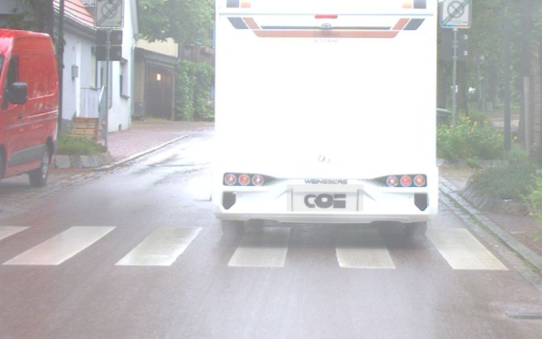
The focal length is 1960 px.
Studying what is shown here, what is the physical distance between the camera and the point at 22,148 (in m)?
28.2

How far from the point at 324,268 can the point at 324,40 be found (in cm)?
219

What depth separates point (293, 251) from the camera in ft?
62.4

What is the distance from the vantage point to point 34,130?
28.8m

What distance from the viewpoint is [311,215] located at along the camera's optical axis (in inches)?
744

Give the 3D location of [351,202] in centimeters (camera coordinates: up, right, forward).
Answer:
(-31, 77, 1890)

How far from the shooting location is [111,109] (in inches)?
2186

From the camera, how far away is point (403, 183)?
18.8 m

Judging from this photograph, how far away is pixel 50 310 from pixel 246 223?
5.28 m

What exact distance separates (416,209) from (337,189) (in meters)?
0.79

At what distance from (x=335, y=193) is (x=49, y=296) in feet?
15.5

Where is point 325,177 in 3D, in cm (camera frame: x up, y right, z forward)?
(-7, 52, 1890)

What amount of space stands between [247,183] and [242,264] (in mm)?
773

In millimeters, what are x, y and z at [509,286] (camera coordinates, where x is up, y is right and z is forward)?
(-954, 1960, 16061)

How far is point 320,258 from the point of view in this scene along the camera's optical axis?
62.2ft

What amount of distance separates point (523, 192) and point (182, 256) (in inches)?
312

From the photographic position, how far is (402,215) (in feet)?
62.0

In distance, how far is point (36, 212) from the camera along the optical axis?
81.1 feet
